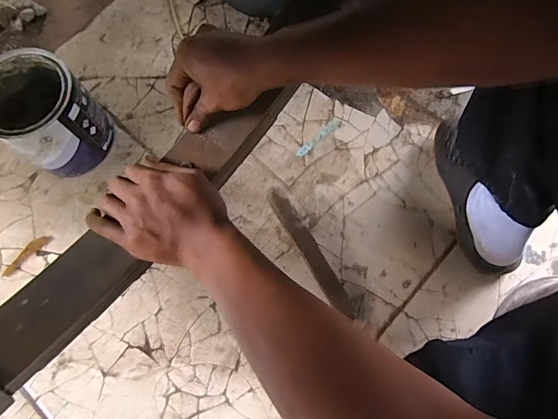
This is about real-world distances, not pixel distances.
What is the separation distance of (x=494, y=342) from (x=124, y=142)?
2.087 feet

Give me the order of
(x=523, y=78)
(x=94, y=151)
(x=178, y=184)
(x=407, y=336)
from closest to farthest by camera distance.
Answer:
(x=523, y=78)
(x=178, y=184)
(x=407, y=336)
(x=94, y=151)

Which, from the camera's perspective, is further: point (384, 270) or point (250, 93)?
point (384, 270)

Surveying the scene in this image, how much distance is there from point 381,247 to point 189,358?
0.35 meters

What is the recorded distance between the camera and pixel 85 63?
0.76 meters

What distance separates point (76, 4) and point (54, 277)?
0.64 metres

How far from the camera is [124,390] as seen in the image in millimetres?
608

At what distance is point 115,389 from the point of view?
2.000 feet

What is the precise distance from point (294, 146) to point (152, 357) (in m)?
0.42

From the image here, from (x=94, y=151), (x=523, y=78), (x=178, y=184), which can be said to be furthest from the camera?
(x=94, y=151)

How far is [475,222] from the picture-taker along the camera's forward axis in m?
0.57

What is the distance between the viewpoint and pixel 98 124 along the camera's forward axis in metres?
0.66

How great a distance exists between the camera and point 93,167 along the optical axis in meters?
0.70

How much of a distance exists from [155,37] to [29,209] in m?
0.39

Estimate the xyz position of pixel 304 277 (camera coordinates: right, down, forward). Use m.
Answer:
(0.042, 0.109, 0.642)

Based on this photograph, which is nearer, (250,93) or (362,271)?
(250,93)

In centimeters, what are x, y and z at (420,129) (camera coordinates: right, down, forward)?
(26.2, -14.8, 73.4)

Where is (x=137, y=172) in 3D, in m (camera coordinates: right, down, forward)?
(-0.148, -0.039, 0.420)

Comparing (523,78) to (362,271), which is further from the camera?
(362,271)

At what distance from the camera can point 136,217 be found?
15.25 inches

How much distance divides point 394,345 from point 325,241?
0.19 meters

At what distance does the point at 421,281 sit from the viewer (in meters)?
0.63

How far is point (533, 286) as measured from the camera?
604 millimetres
